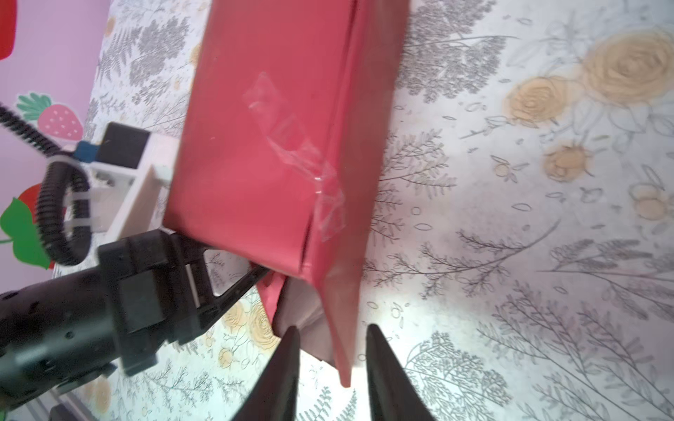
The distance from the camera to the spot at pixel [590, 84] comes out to 13.3 cm.
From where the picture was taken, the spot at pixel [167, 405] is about 25.0 cm away.
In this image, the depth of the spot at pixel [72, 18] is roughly 47.6 cm.
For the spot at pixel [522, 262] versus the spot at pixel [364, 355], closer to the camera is the spot at pixel [522, 262].
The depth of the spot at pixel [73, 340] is 12.5 cm.
